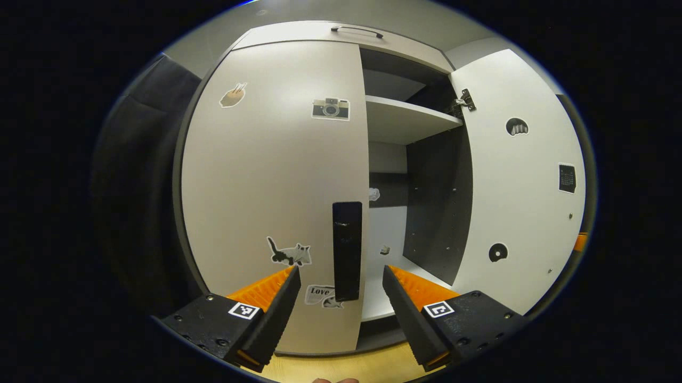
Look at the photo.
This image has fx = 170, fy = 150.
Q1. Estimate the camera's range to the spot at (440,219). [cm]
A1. About 34.2 cm

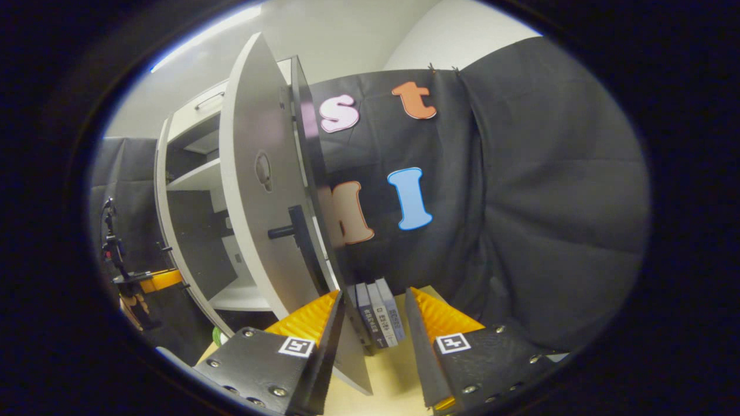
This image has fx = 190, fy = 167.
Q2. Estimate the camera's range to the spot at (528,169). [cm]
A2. About 50.0 cm

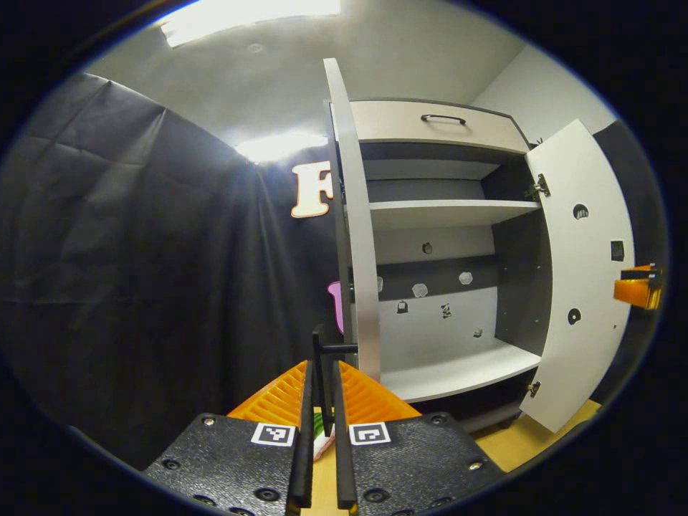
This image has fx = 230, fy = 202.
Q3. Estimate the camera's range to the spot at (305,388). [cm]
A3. About 9.5 cm

